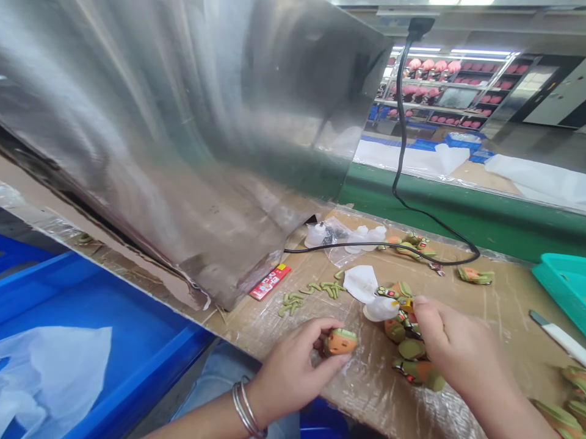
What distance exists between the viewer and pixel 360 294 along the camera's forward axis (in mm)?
330

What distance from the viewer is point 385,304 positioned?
0.253 metres

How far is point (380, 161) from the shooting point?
2.700 feet

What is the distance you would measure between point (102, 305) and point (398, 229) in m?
0.812

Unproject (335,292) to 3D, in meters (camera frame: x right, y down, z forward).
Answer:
(0.075, 0.169, 0.334)

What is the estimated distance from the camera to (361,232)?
0.363m

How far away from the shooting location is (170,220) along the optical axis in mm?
290

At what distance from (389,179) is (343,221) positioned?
392 millimetres

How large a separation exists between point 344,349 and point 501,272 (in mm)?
418

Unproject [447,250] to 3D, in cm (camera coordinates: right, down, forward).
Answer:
(36.0, 9.5, 41.9)

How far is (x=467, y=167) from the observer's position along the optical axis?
851 mm

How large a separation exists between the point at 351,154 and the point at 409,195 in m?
0.344

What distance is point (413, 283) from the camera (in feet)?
1.162

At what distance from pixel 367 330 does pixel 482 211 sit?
0.600 meters

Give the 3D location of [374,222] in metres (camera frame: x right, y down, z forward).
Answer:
(0.212, 0.012, 0.482)

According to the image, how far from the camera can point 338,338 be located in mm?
234

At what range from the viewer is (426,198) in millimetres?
601
